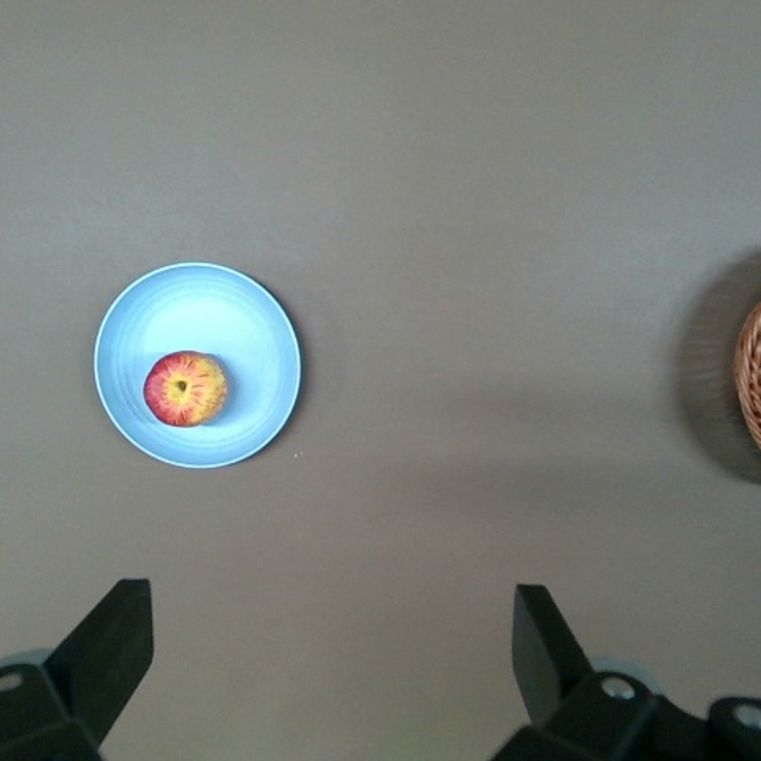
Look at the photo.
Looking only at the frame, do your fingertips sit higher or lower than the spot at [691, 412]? The fingertips are lower in the frame.
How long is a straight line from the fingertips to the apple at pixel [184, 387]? That's about 426 mm.
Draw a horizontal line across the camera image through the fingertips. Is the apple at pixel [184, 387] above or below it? The apple at pixel [184, 387] appears above the fingertips in the camera image.
